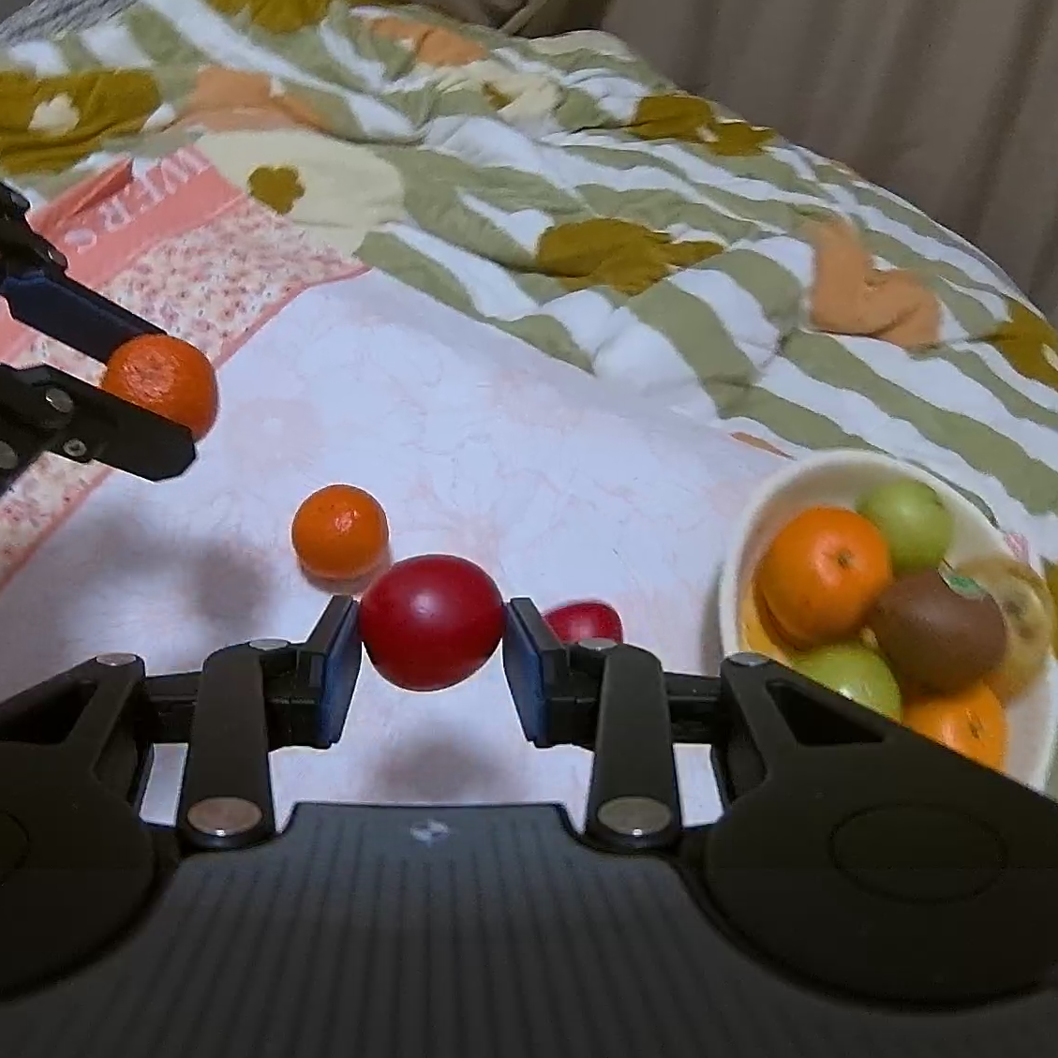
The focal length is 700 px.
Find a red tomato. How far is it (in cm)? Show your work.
Location: (435, 614)
Endpoints: (406, 560), (459, 681)
Apparent size = √((459 − 406)² + (681 − 560)²) = 132 px
Physical size ≈ 2.7 cm
Depth = focal length × physical size ÷ apparent size = 700 × 2.7 ÷ 132 = 14.3 cm
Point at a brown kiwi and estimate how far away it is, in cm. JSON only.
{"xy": [940, 631], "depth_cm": 19.4}
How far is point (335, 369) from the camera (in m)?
0.347
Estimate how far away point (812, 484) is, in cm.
28.9
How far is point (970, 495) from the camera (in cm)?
54.1
